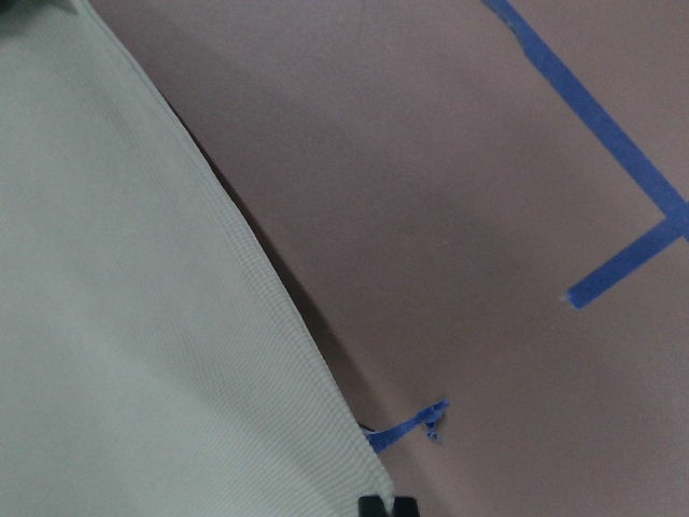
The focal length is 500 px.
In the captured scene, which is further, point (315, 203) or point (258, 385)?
point (315, 203)

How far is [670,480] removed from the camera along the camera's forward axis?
0.22m

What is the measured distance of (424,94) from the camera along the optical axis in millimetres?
240

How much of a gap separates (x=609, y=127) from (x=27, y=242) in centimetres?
27.8

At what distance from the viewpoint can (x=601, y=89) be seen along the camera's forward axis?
0.735ft

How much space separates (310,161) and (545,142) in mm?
112

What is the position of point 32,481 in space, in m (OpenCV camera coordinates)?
(-0.148, 0.106, 0.234)

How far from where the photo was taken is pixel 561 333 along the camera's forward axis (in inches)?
8.89

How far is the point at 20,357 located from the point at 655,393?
295 mm

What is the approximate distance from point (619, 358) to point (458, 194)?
0.10 metres

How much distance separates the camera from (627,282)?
22.1cm

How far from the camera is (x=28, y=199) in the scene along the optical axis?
24.2 centimetres

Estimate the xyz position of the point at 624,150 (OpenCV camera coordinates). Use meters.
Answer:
(0.124, -0.047, 0.221)

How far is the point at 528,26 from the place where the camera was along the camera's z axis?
0.758 ft

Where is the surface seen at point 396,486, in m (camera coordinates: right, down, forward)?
(0.025, 0.111, 0.242)

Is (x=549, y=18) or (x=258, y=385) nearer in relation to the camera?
(x=258, y=385)

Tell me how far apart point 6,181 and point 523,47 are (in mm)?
257

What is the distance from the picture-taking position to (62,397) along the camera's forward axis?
0.24m

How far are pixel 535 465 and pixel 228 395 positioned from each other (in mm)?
143

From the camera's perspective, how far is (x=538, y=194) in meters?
0.23
